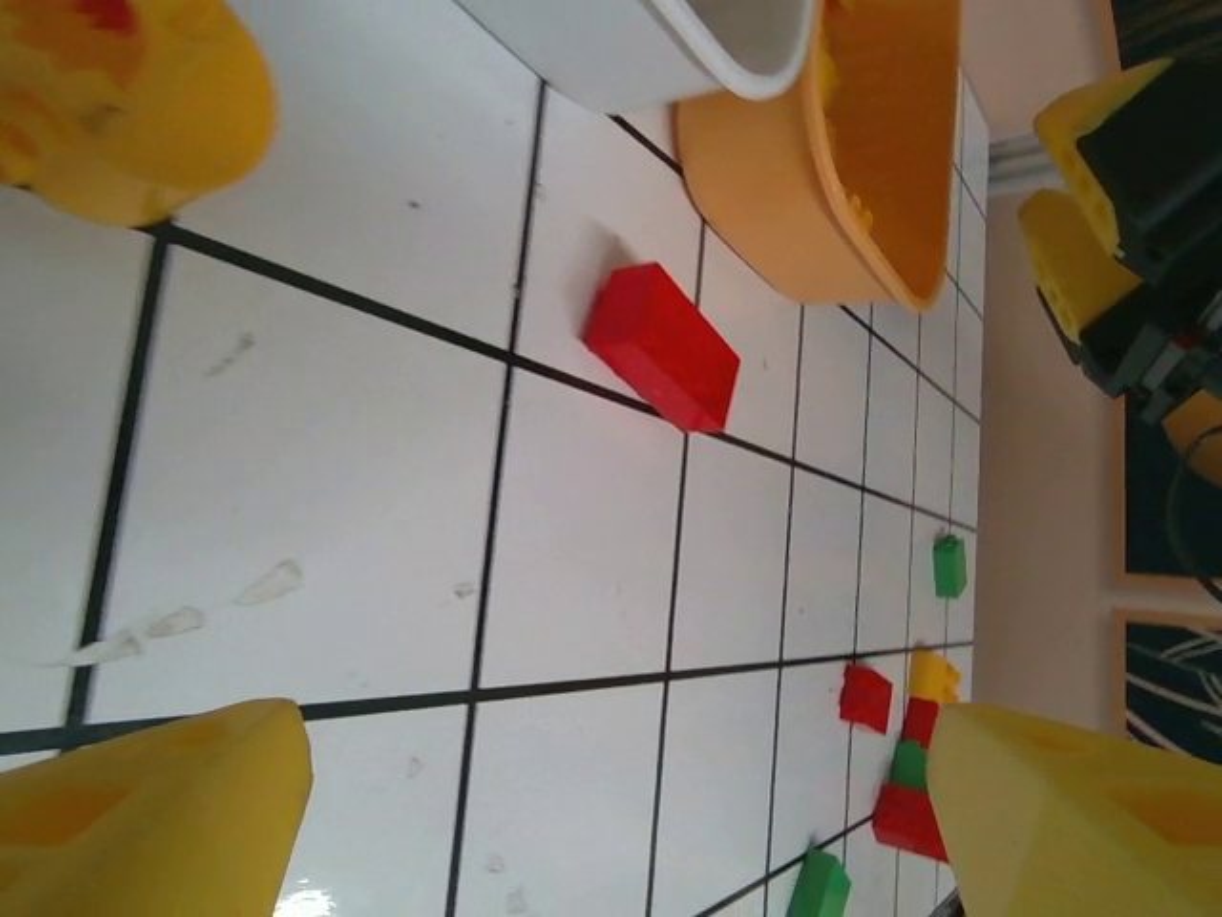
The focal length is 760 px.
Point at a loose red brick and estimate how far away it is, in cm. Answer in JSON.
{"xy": [659, 348], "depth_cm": 25.1}
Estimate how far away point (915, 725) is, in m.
0.513
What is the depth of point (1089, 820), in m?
0.065
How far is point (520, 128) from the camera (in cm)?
23.3
